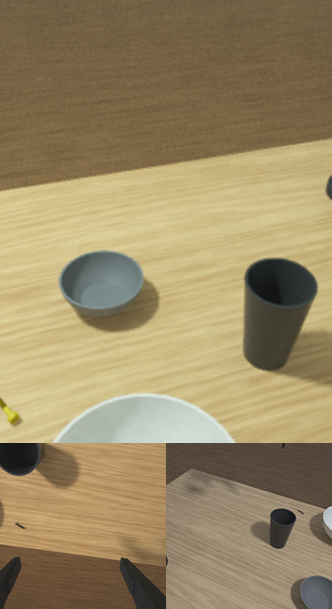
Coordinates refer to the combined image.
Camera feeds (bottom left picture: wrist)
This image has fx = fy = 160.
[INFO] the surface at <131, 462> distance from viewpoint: 36 centimetres
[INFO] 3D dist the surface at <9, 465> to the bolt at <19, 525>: 18 centimetres
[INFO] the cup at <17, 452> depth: 31 centimetres
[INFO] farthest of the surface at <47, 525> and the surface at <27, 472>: the surface at <47, 525>
